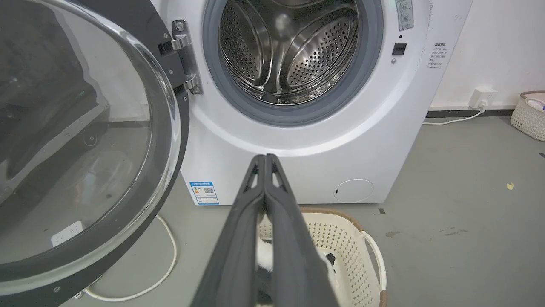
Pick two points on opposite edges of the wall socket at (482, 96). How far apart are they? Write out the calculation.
Actual span ≈ 10.4 cm
Endpoints: (477, 108), (487, 88)
Span in the image = √((487 − 477)² + (108 − 88)²) = 22 px
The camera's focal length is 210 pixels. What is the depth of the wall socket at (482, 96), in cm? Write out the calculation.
Depth = focal length × actual span ÷ span in the image = 210 × 10.4 ÷ 22 = 99.3 cm
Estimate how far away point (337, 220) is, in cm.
49.5
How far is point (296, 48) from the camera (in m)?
0.73
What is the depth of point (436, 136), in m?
0.95
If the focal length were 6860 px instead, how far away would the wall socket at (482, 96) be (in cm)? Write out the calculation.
Depth = focal length × actual span ÷ span in the image = 6860 × 10.4 ÷ 22 = 3242.9 cm
